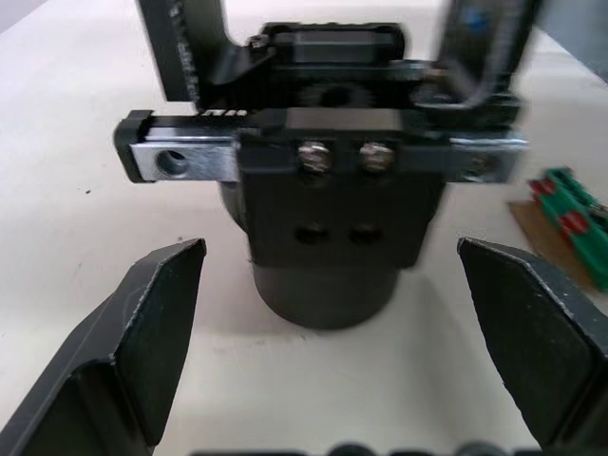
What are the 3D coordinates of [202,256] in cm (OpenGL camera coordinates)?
(-2.8, -0.8, -10.6)

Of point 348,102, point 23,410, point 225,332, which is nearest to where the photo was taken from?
point 23,410

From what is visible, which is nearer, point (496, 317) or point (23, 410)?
point (23, 410)

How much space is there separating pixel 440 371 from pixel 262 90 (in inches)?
3.31

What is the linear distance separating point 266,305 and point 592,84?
213 mm

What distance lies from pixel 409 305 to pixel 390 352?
1.7 centimetres

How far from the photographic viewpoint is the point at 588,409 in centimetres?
5.8

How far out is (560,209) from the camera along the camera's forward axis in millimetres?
127

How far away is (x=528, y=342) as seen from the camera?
69 millimetres

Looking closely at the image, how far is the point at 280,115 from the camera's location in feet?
0.214

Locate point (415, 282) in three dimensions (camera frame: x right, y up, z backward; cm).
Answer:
(3.7, -1.7, -11.8)

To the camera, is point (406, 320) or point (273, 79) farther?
point (406, 320)

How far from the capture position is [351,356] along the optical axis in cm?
10.3

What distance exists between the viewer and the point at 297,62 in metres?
0.086

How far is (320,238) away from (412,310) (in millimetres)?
56

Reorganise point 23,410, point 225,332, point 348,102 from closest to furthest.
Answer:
point 23,410 < point 348,102 < point 225,332

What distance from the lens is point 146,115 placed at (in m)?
0.071

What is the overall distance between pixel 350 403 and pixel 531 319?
4.9 centimetres

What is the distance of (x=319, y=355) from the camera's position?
0.338 feet

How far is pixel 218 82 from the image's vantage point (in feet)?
0.248

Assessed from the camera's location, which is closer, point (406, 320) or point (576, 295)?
point (576, 295)

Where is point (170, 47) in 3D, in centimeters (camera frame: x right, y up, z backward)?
(-2.3, 3.2, -6.6)

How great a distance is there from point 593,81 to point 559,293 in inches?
7.88
